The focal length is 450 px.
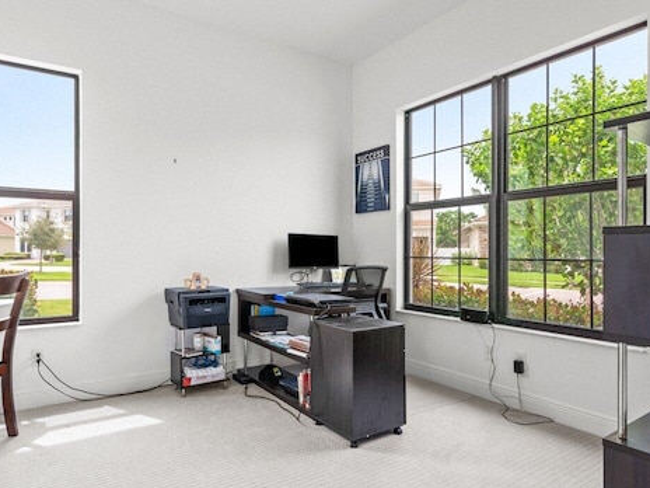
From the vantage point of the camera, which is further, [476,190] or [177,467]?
[476,190]

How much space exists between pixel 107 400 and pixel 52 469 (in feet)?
3.48

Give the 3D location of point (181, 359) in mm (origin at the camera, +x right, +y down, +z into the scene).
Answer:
(-1117, 893, 3452)

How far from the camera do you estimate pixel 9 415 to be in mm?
2582

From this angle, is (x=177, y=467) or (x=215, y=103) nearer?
(x=177, y=467)

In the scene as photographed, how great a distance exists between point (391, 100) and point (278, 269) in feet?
6.41

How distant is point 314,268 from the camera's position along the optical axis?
442 cm

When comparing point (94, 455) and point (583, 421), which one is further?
point (583, 421)

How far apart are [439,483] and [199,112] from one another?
10.7 feet

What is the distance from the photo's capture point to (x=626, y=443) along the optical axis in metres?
1.41

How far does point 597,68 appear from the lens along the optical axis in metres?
2.96

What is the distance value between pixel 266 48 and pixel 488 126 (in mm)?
2159

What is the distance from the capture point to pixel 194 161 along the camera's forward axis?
3814mm

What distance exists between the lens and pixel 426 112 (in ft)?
13.6

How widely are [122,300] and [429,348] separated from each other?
258 centimetres

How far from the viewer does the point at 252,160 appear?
13.6 ft

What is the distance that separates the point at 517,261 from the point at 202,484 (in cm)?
256

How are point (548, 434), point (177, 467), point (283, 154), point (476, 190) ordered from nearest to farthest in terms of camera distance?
1. point (177, 467)
2. point (548, 434)
3. point (476, 190)
4. point (283, 154)

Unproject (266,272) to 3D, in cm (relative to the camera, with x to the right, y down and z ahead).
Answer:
(-55, 27, 423)

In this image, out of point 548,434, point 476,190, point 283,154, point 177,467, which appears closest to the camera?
point 177,467

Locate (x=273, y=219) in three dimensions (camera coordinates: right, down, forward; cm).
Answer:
(-49, -24, 428)

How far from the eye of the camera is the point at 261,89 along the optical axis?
420 centimetres

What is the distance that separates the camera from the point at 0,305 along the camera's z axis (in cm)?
273
